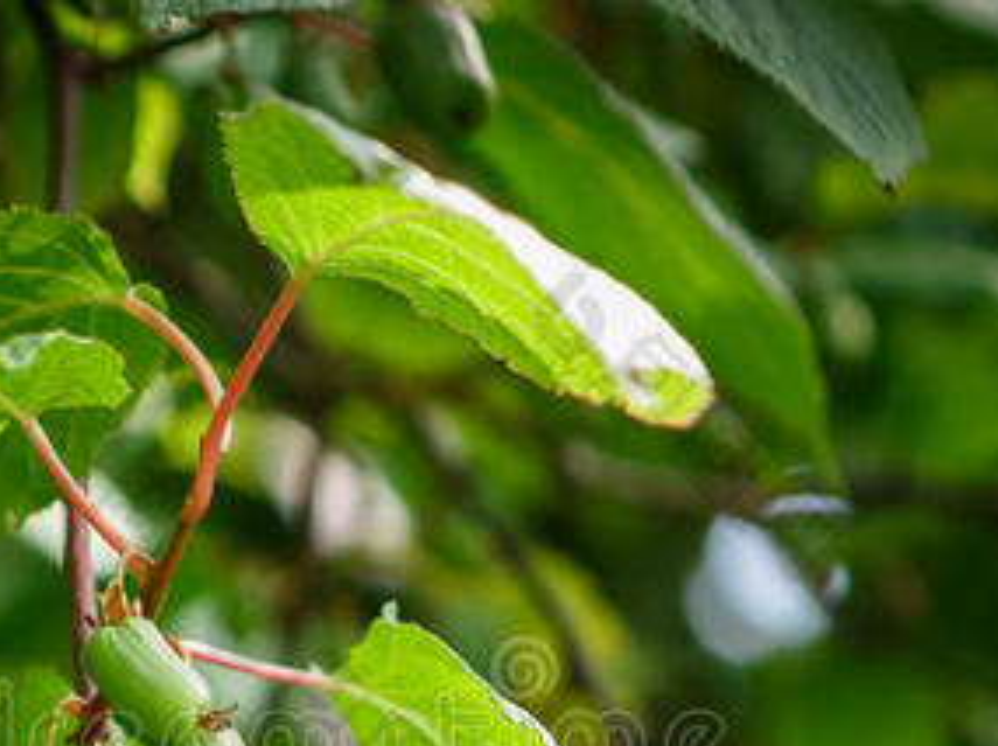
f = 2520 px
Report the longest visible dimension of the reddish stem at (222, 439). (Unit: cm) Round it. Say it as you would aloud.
Five centimetres.

